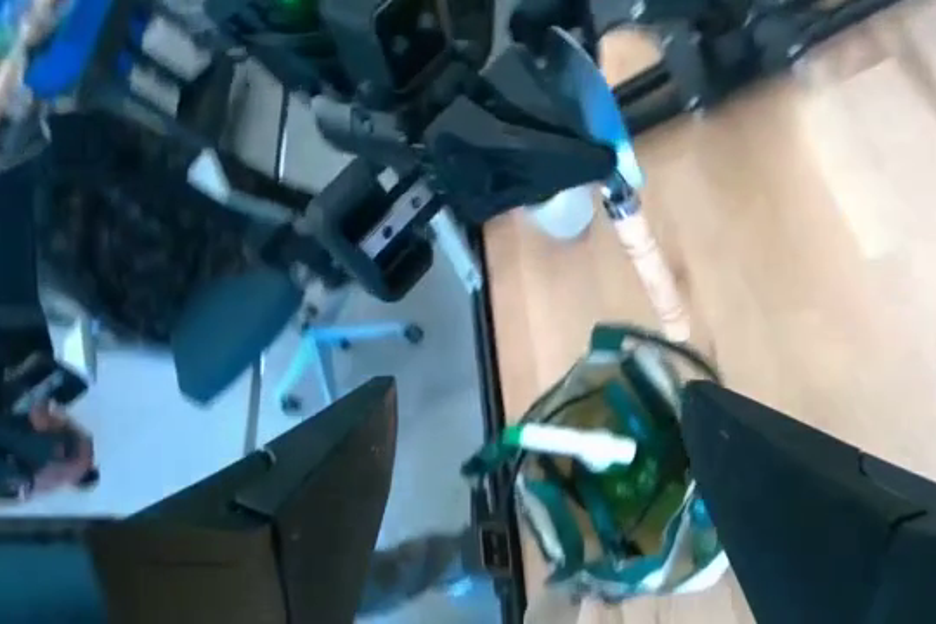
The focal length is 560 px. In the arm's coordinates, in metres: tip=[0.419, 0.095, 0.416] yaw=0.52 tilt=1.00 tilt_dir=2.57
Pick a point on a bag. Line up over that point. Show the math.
Bag: pixel (621, 527)
Going straight down, the gripper lands at: (837, 549)
Gap right in the picture ≈ -0.120 m
Gap up in the picture ≈ 0.012 m
Picture right, in the arm's axes = (cos(yaw), sin(yaw)) = (cos(0.52), sin(0.52)) = (0.868, 0.497)
Picture up, in the arm's axes = (-sin(yaw), cos(yaw)) = (-0.497, 0.868)
Move = gap right * picture right + gap up * picture up = -0.120 * (0.868, 0.497) + 0.012 * (-0.497, 0.868) = (-0.110, -0.049) m
Goal = tip + move = (0.419, 0.095) + (-0.110, -0.049) = (0.309, 0.046) m
Distance to move = sqrt((-0.110)^2 + (-0.049)^2) = 0.120 m
Already lined up (within 0.02 m)? 0.120 >= 0.02, so no
